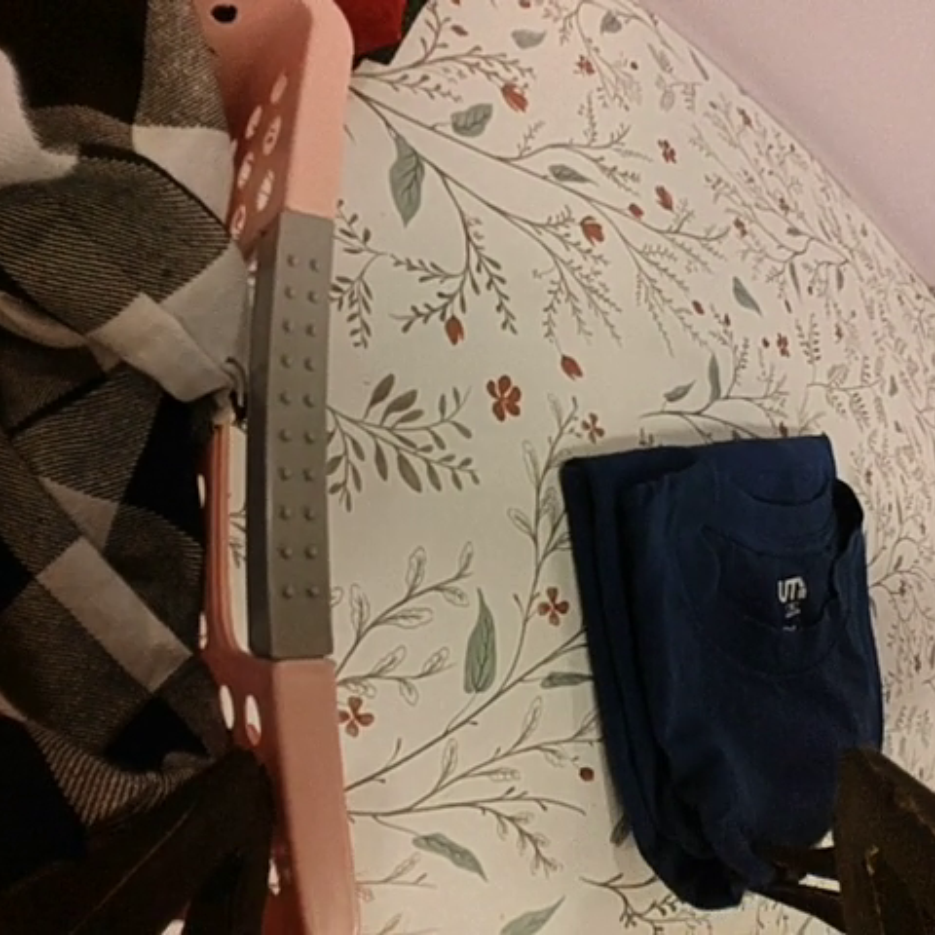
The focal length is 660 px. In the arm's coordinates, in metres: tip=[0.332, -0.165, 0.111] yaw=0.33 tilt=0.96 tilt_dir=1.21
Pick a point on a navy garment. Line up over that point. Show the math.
Navy garment: pixel (719, 554)
Going straight down, the gripper lands at: (297, 706)
Offset right in the image: about 0.180 m
Offset up in the image: about 0.054 m
Image right, in the arm's axes = (cos(yaw), sin(yaw)) = (cos(0.33), sin(0.33)) = (0.946, 0.324)
Image up, in the arm's axes = (-sin(yaw), cos(yaw)) = (-0.324, 0.946)
Move = offset right * image right + offset up * image up = 0.180 * (0.946, 0.324) + 0.054 * (-0.324, 0.946) = (0.153, 0.109) m
Goal = tip + move = (0.332, -0.165) + (0.153, 0.109) = (0.485, -0.056) m
Length of the move = sqrt(0.153^2 + 0.109^2) = 0.188 m
Lined up before moving (within 0.02 m)? 0.188 >= 0.02, so no
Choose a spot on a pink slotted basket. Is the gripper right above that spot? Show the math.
Pink slotted basket: pixel (281, 49)
Going straight down, the gripper lands at: (297, 706)
Offset right in the image: about -0.049 m
Offset up in the image: about 0.149 m
Image right, in the arm's axes = (cos(yaw), sin(yaw)) = (cos(0.33), sin(0.33)) = (0.946, 0.324)
Image up, in the arm's axes = (-sin(yaw), cos(yaw)) = (-0.324, 0.946)
Move = offset right * image right + offset up * image up = -0.049 * (0.946, 0.324) + 0.149 * (-0.324, 0.946) = (-0.095, 0.125) m
Goal = tip + move = (0.332, -0.165) + (-0.095, 0.125) = (0.237, -0.040) m
Length of the move = sqrt((-0.095)^2 + 0.125^2) = 0.157 m
Lined up (within 0.02 m)? 0.157 >= 0.02, so no
